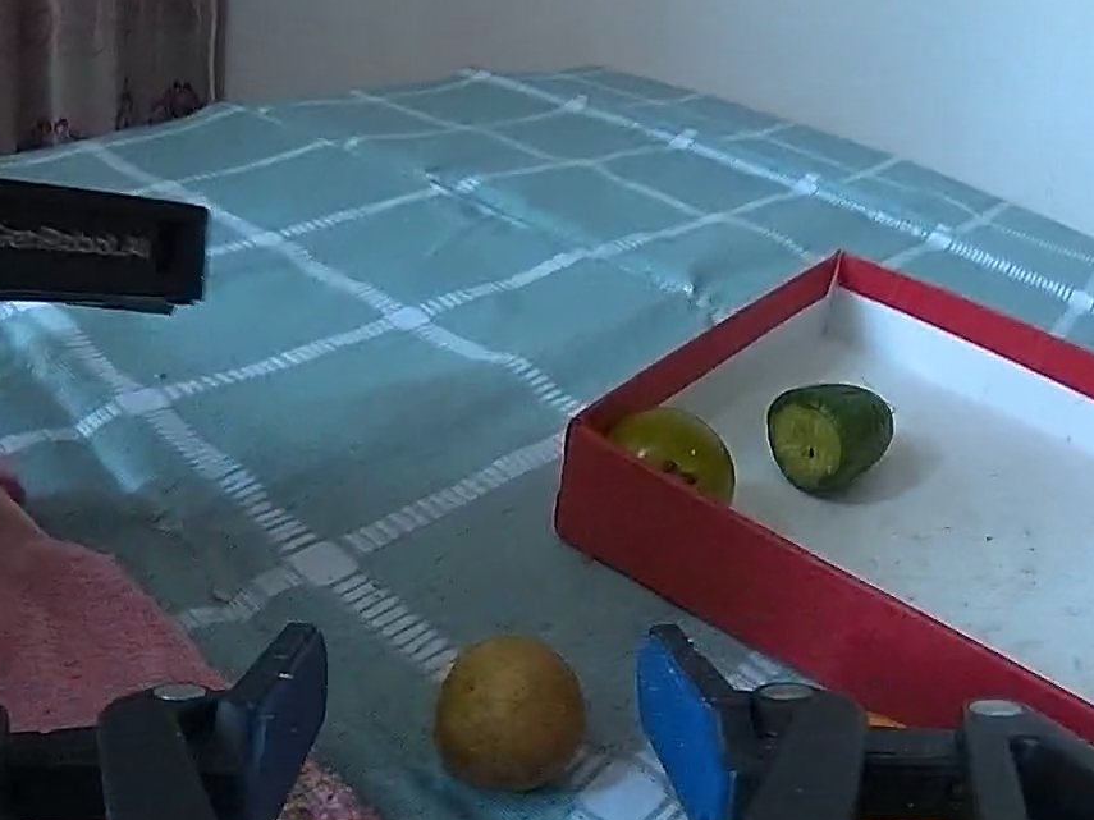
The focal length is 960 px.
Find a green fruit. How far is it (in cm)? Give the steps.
Location: (828, 434)
Endpoints: (829, 384), (829, 494)
Size in the image = 494 - 384 = 110 px
Real size ~ 3.1 cm
Depth = focal length * real size / size in the image = 960 * 3.1 / 110 = 27.1 cm
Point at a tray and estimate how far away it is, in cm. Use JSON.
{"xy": [1070, 537], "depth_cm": 25.3}
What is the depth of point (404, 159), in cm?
49.1
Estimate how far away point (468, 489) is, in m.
0.26
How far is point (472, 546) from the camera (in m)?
0.23
